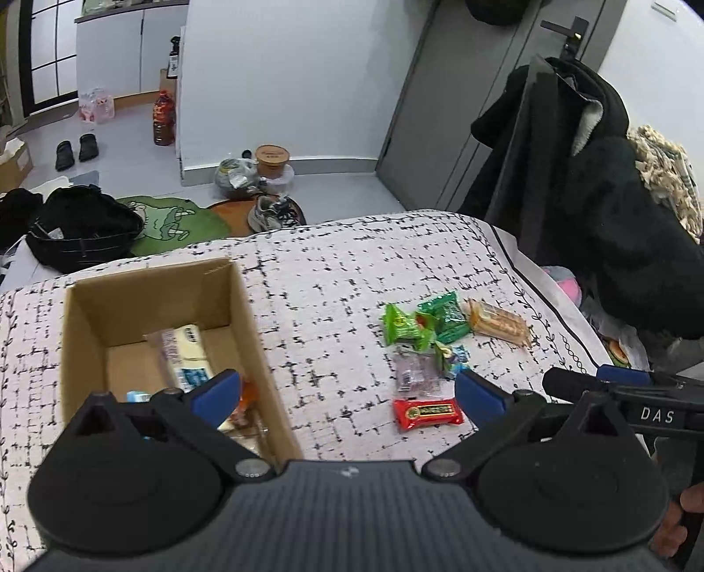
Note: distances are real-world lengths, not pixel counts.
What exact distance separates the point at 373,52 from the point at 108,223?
1163 mm

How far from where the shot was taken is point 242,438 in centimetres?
23.0

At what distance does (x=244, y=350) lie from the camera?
27.0 cm

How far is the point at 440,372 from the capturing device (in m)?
0.331

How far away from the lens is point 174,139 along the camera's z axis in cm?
131.9

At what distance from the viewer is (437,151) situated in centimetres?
118.5

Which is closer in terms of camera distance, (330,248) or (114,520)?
(114,520)

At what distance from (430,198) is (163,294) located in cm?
120.7

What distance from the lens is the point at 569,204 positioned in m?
0.420

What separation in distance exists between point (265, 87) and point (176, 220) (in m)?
0.606

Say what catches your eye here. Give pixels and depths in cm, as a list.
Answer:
- long cream packet [185, 357]: 25.5 cm
- purple packet [414, 374]: 30.7 cm
- open cardboard box [247, 326]: 23.8 cm
- black bag [79, 229]: 67.7 cm
- red bar [427, 412]: 29.2 cm
- orange cracker pack [497, 324]: 36.2 cm

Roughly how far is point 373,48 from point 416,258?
43.96 inches

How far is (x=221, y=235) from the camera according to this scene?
1.032 meters

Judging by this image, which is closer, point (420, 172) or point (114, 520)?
point (114, 520)

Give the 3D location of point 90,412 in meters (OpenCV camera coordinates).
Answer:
(-0.075, 0.034, 0.068)

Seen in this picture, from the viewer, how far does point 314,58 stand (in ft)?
3.324

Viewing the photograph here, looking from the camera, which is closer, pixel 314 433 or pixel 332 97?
pixel 314 433

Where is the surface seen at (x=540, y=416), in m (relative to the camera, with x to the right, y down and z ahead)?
(0.055, 0.035, 0.077)
